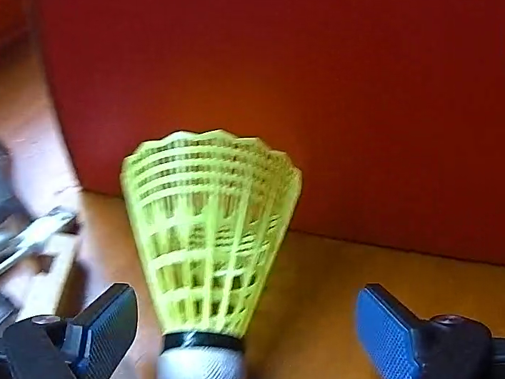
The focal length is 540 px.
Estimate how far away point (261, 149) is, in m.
0.169
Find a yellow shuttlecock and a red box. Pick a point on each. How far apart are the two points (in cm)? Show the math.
Yellow shuttlecock: at (211, 249), depth ≈ 15.6 cm
Red box: at (380, 91), depth ≈ 16.2 cm
Offset in the image plane ≈ 7.0 cm
Depth offset = 16.2 − 15.6 = 0.6 cm
Straight-line distance = √(offset in the image plane² + depth offset²) = √(7.0² + 0.6²) = 7.0 cm
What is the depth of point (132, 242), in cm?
21.0
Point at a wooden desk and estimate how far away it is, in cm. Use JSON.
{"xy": [488, 305], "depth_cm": 18.6}
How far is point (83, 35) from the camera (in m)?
0.175
